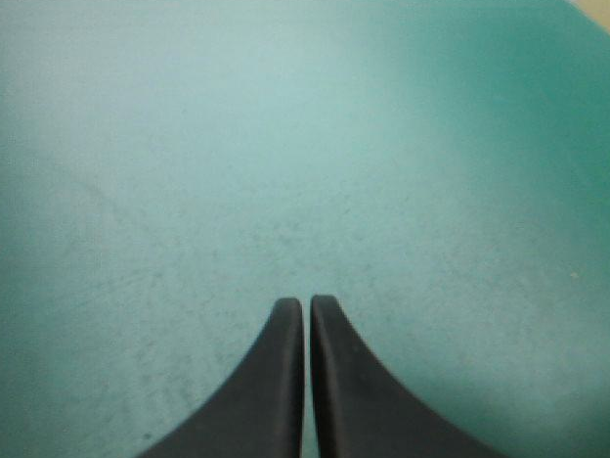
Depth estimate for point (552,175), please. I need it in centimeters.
45.6
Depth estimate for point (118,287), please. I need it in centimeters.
29.1
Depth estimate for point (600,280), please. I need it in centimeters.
38.9
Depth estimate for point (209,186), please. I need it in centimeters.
35.7
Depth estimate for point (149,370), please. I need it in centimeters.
26.9
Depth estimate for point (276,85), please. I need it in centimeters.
45.1
